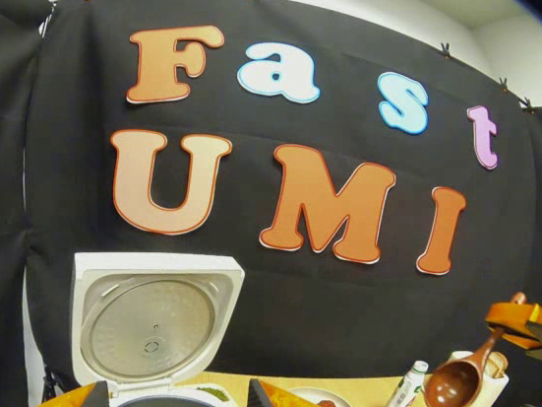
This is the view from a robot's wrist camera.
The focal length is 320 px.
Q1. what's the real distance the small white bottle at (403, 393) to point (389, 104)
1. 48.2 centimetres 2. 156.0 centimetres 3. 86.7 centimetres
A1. 3.

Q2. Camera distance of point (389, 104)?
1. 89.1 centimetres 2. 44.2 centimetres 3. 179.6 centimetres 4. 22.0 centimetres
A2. 1.

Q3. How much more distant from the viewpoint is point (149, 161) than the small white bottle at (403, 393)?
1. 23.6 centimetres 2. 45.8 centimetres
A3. 1.

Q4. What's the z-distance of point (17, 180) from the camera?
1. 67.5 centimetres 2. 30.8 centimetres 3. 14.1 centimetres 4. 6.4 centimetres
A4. 1.

